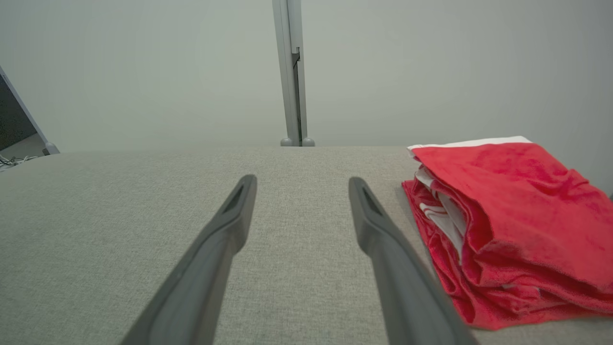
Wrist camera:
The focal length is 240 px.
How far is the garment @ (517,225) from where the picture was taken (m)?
0.158 metres
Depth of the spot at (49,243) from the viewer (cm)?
25.9 centimetres
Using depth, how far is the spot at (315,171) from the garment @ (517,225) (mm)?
241 millimetres
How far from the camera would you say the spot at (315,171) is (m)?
0.356 metres
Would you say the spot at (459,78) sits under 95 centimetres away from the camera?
yes
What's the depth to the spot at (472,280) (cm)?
17.1 centimetres
